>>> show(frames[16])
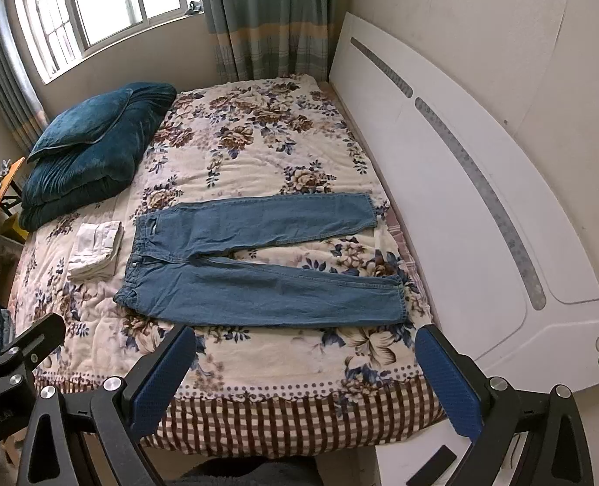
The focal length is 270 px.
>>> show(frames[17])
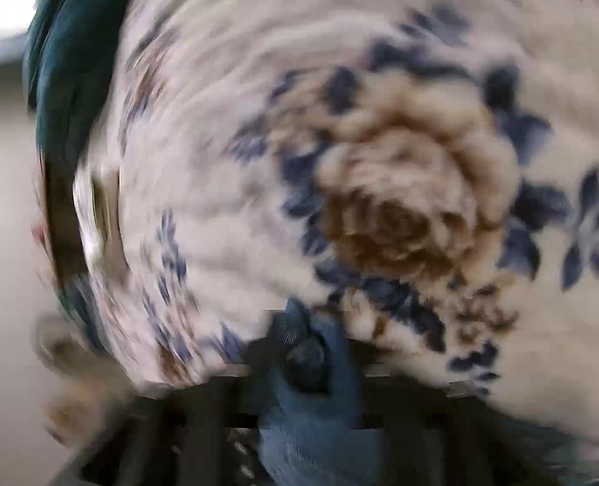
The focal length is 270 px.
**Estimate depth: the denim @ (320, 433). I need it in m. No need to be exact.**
0.07 m

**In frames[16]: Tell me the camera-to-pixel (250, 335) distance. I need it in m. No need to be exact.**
0.65 m

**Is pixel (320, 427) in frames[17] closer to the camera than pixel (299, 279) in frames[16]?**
yes

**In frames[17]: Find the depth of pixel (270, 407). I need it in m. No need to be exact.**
0.08 m

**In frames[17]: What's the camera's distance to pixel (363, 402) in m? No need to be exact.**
0.07 m

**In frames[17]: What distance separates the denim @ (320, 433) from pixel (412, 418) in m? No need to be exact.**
0.03 m

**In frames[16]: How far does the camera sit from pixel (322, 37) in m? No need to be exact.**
1.22 m

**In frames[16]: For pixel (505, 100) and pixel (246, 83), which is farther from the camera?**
pixel (246, 83)

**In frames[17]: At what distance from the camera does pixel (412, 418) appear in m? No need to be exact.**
0.06 m

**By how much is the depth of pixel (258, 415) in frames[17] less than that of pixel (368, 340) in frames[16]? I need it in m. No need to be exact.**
0.57 m

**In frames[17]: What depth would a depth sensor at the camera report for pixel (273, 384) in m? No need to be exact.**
0.08 m

